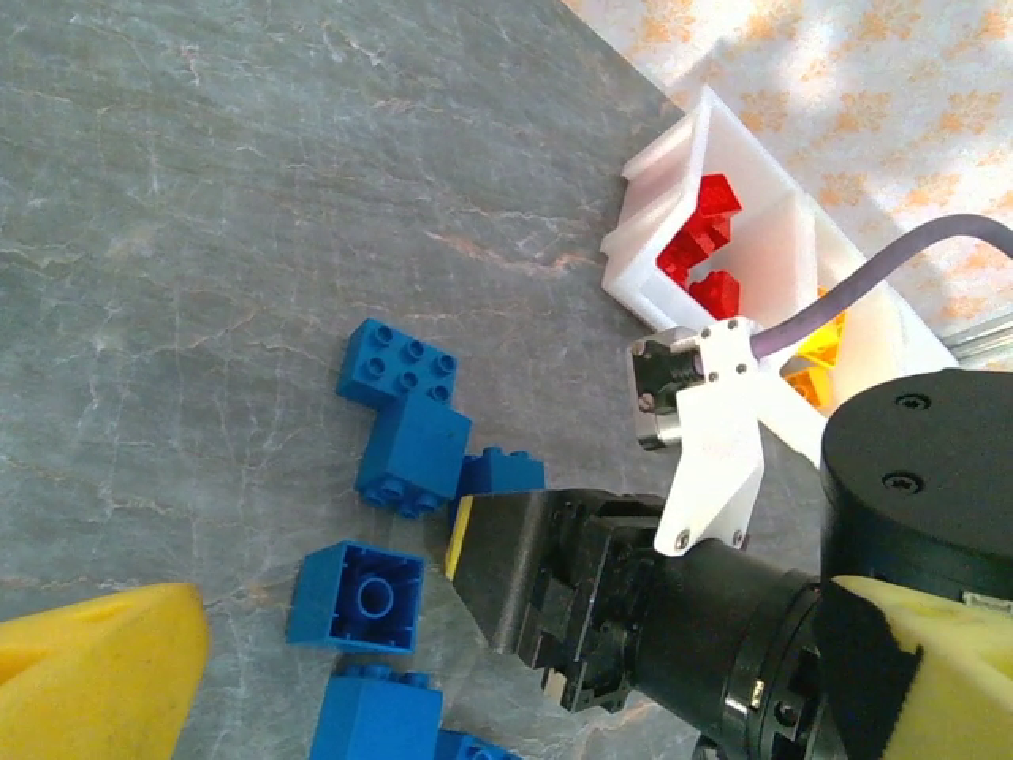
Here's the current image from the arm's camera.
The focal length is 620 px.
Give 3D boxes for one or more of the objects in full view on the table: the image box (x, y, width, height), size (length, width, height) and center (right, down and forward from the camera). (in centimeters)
- blue toy brick: [336, 318, 121, 92], [5.0, 3.3, 2.4], [-5.0, 0.0, 27.8] cm

